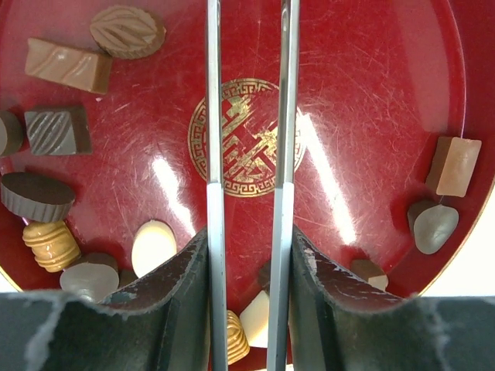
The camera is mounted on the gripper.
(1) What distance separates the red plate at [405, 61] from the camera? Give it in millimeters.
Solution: 197 mm
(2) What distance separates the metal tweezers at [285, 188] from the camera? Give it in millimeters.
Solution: 109 mm
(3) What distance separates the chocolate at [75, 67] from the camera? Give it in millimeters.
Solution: 162 mm
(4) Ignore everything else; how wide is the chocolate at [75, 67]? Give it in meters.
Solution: 0.018 m
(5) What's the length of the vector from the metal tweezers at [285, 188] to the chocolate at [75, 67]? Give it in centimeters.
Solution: 12.6 cm
